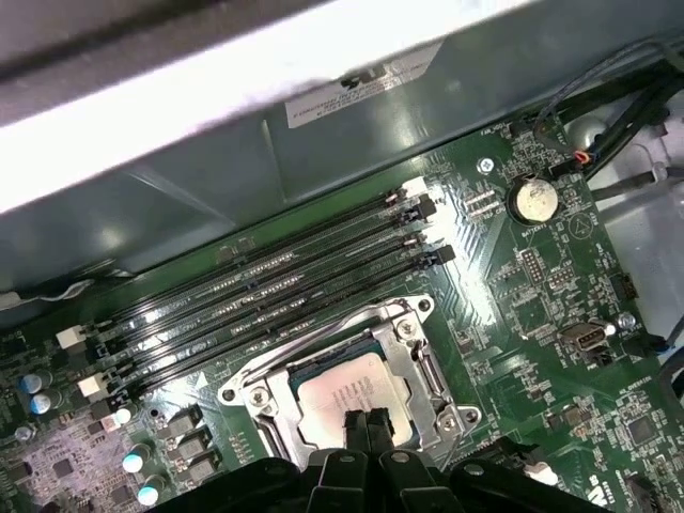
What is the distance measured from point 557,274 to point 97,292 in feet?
0.67

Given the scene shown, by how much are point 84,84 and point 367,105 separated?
0.07m

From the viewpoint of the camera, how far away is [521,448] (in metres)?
0.18

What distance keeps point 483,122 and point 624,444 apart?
167mm

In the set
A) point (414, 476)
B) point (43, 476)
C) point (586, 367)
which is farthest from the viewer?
point (586, 367)

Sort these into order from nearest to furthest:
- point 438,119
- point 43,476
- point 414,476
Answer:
point 414,476
point 438,119
point 43,476

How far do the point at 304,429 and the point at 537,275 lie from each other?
0.415 ft

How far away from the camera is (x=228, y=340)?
182 millimetres

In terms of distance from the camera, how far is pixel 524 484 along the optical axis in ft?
0.32

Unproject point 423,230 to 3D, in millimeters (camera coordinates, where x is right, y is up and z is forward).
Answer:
(35, 13, 176)

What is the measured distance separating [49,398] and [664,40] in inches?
11.06

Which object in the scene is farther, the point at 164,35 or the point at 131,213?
the point at 131,213

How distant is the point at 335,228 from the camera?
185 mm

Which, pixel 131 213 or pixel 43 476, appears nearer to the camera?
pixel 131 213

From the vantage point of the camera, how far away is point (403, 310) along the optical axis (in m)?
0.19

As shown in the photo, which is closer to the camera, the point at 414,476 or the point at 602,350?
the point at 414,476

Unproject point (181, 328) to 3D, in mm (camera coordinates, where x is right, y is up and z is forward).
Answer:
(-67, -29, 180)

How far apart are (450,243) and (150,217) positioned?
128mm

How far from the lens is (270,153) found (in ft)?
0.32

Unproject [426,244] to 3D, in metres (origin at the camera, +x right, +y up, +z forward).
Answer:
(0.038, 0.007, 0.184)

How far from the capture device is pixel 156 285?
179 mm

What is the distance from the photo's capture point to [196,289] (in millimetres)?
180

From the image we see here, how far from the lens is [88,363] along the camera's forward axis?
0.529 ft
